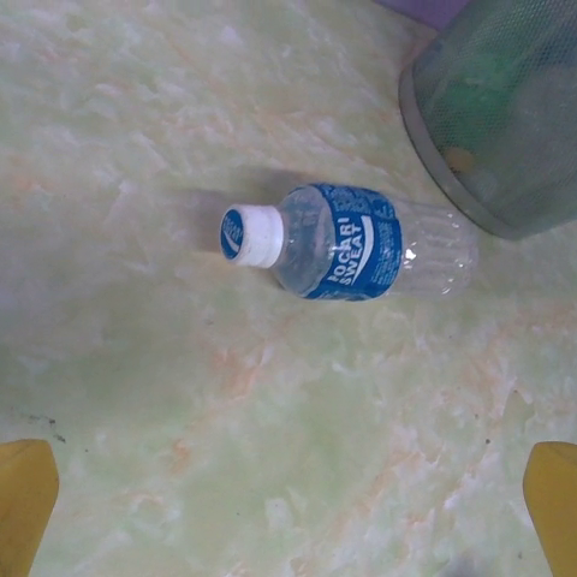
the bottle width (cm): 6.0
measured distance the bottle located at (338, 243) to the blue label located at (364, 267) (cm): 2.0
